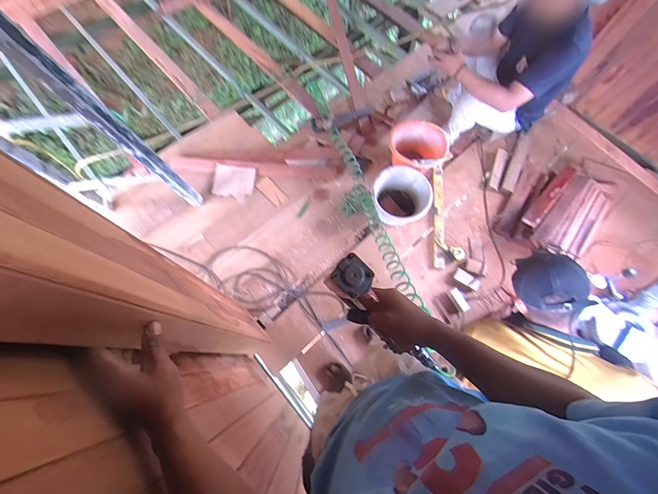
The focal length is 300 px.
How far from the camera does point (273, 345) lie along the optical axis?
1.332 m

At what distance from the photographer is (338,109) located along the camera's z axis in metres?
1.795

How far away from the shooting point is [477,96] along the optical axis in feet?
4.005

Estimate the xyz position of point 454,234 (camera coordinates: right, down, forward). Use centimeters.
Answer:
(64.3, -6.4, 154.0)

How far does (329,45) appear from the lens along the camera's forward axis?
184.4cm

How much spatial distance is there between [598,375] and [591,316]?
694 millimetres

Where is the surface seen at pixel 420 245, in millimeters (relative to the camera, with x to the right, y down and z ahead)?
(455, -9, 1494)

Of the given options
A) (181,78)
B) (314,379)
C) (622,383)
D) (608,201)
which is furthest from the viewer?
(181,78)

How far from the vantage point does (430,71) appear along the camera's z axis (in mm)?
1638

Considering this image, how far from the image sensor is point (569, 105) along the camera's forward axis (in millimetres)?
1435

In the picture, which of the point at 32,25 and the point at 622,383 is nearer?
the point at 622,383

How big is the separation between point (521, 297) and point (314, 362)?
2.814 feet

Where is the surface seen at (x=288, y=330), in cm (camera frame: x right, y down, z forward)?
(-18.2, 38.0, 136.0)

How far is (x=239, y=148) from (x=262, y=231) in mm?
533

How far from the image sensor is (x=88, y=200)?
4.558 ft

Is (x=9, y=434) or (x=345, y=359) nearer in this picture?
(x=9, y=434)

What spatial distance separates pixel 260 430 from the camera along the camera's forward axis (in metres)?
0.745

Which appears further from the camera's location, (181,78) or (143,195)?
(181,78)

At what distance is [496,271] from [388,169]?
27.85 inches

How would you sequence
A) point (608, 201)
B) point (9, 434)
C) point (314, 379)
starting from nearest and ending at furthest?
point (9, 434), point (314, 379), point (608, 201)

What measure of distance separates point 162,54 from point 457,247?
206.3 centimetres

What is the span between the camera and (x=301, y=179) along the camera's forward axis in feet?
5.245

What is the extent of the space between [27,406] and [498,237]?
1.647 metres
